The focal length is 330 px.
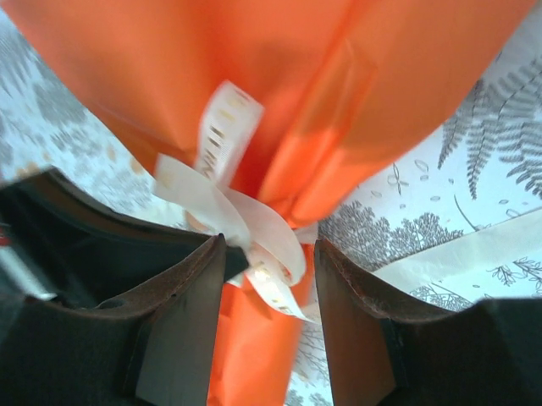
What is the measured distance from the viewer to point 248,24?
19.1 centimetres

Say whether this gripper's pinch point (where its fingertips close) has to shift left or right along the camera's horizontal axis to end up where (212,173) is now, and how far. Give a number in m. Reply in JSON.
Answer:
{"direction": "left", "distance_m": 0.035}

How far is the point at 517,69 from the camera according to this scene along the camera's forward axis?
18.0 centimetres

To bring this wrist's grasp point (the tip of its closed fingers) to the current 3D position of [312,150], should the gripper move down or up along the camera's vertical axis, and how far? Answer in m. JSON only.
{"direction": "up", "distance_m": 0.049}

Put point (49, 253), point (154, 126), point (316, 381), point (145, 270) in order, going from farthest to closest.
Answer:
point (316, 381)
point (154, 126)
point (145, 270)
point (49, 253)

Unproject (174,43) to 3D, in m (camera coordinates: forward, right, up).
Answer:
(0.177, -0.052, 0.085)

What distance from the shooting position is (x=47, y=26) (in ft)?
0.546

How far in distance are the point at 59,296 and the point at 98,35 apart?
0.129 m

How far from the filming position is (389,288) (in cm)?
8.9

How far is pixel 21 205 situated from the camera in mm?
141

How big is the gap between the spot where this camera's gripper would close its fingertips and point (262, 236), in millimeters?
56

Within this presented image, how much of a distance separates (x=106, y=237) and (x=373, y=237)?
17.7 centimetres

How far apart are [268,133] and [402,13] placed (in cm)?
9.9

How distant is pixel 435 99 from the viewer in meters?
0.159

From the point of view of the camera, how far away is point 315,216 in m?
0.213

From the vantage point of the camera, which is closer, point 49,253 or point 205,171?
point 49,253

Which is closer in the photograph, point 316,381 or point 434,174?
point 434,174

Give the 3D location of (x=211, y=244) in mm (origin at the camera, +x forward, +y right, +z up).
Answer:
(131, -24, -17)

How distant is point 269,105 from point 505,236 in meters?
0.166

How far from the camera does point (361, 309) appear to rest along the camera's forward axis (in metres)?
0.071

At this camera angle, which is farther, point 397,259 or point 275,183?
point 397,259

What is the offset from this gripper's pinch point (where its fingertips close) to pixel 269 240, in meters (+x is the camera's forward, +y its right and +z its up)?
(0.056, 0.000, -0.005)

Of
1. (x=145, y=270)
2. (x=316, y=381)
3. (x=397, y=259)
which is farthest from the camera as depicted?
(x=316, y=381)

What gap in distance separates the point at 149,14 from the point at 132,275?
0.134 m

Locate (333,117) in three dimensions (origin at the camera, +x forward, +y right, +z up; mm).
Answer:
(178, 32, 45)

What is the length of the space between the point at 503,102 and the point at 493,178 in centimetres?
4.4

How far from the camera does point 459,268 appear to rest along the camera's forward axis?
8.70 inches
